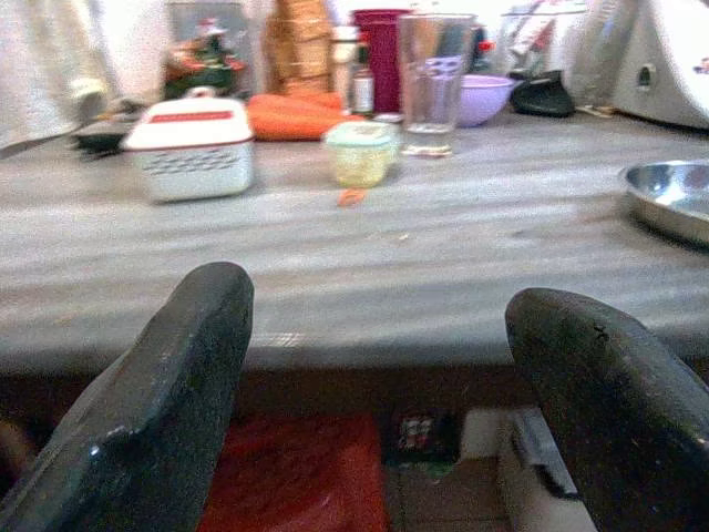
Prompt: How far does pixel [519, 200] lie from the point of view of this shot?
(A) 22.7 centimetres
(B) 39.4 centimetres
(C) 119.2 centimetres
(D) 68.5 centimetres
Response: (B)

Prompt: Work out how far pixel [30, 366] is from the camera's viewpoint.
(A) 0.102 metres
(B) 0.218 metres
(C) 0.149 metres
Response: (B)

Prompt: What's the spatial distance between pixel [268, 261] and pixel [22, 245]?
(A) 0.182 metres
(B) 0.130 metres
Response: (A)

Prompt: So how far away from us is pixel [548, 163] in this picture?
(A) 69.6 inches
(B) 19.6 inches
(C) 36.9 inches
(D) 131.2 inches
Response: (B)

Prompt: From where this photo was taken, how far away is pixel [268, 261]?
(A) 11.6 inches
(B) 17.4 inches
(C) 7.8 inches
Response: (A)

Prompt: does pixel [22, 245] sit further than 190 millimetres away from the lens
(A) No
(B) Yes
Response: (B)

